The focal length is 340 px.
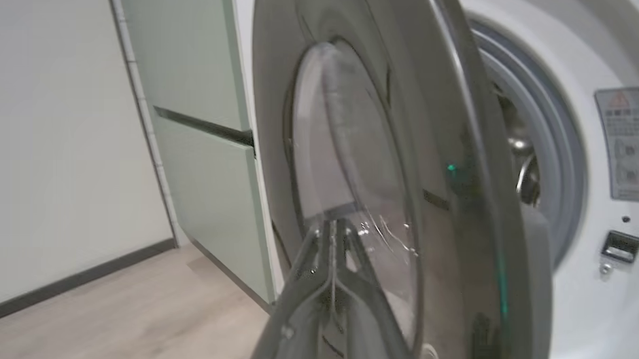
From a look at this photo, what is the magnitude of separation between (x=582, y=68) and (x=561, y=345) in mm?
236

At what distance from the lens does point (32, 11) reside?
3.331 feet

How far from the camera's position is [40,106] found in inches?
42.51

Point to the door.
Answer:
[378,167]

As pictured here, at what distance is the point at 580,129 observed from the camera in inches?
9.07

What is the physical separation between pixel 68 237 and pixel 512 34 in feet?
4.757

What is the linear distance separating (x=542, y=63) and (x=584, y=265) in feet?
0.532

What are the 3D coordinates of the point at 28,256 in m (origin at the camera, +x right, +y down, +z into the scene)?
(-0.993, 0.265, 1.138)

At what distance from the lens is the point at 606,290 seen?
24.0 centimetres

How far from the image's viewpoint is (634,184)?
21.2 centimetres

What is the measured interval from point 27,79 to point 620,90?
4.646ft

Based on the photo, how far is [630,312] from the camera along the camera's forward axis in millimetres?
228

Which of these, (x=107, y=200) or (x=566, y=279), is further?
(x=107, y=200)

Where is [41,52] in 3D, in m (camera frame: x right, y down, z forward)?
(-0.873, -0.399, 1.050)

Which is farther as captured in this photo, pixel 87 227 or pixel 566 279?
pixel 87 227

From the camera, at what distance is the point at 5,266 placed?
43.51 inches

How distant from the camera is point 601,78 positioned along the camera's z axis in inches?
8.28

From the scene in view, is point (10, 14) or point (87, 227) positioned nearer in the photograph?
point (10, 14)
